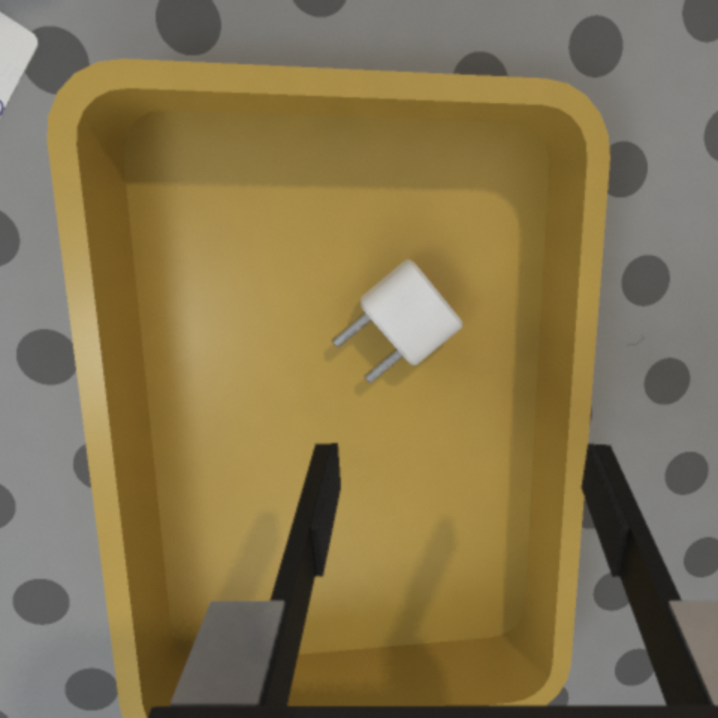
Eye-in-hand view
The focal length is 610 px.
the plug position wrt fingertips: left 1.8 cm; up 1.7 cm; forward 6.7 cm
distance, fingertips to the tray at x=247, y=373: 11.1 cm
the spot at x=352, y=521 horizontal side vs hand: left
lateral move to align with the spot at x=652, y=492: right 9.5 cm
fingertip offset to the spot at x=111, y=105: left 10.8 cm; up 8.9 cm; forward 6.6 cm
